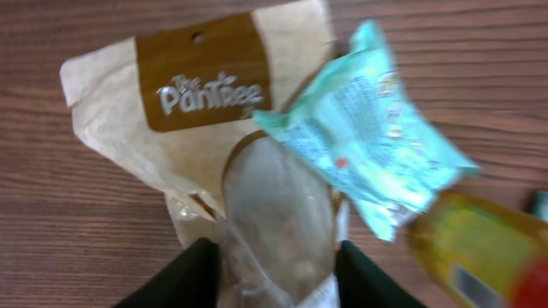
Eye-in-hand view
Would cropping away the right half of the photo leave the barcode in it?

No.

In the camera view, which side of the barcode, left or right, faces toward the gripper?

Left.

